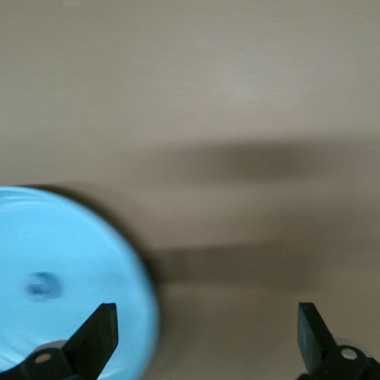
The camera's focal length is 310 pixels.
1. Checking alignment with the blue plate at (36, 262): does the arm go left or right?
left
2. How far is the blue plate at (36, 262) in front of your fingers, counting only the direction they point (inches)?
3
